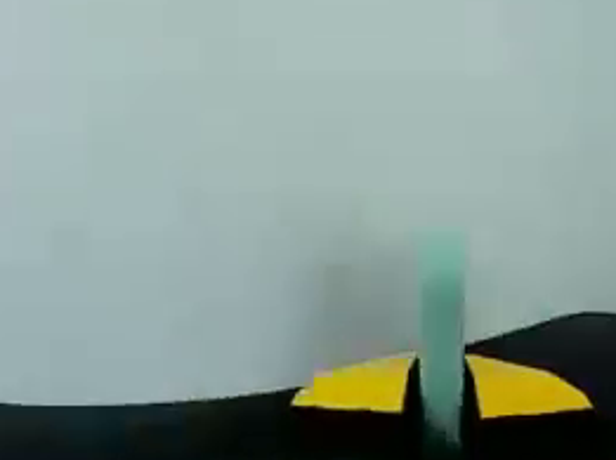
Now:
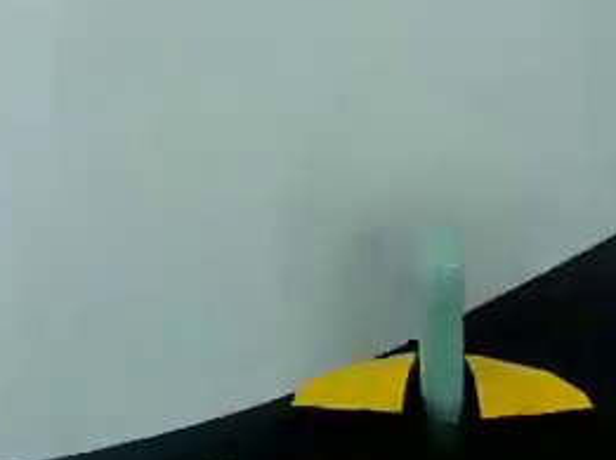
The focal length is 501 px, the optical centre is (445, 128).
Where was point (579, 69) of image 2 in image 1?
[564, 159]
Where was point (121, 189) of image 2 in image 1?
[135, 175]
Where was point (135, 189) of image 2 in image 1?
[148, 179]
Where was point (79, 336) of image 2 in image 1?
[61, 300]
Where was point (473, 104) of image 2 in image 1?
[465, 172]
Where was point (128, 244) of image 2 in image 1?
[130, 227]
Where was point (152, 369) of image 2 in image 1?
[124, 347]
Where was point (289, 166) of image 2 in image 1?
[293, 192]
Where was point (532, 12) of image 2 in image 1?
[534, 99]
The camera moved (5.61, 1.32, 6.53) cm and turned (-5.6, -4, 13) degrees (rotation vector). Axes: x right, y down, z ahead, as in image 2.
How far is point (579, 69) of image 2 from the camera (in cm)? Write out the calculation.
Match in image 1: (564, 159)
Lens distortion: small
Corrected for the turn = (564, 159) rotated by (5.6, 4, -13) degrees = (600, 78)
Disparity in x = 600 - 579 = 21 px
Pixels from centre = 600 - 445 = 155 px
Depth = (focal length * move right - pixels from centre * move ahead) / disparity = (501 * 5.61 - 155 * 6.53) / 21 = (2810.61 - 1012.15) / 21 = 1798.46 / 21 = 85.6 cm
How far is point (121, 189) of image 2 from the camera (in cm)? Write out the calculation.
Match in image 1: (135, 175)
Lens distortion: too large to triangulate
Depth: about 50.9 cm
